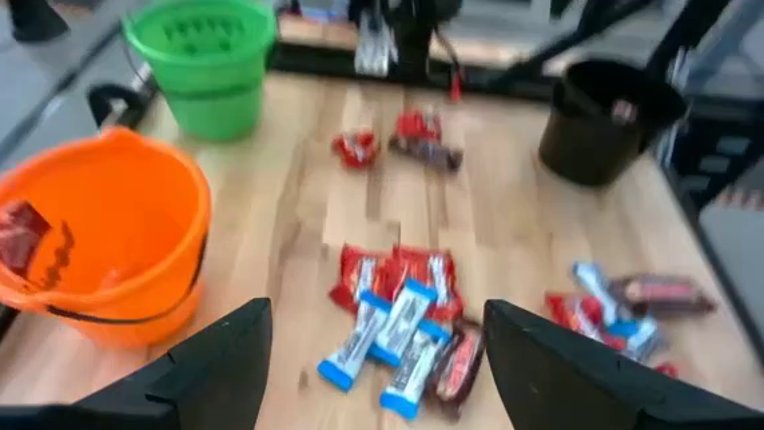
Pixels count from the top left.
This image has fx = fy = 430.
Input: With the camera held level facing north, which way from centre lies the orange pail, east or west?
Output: West.
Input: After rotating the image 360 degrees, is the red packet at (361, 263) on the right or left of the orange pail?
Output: Right.
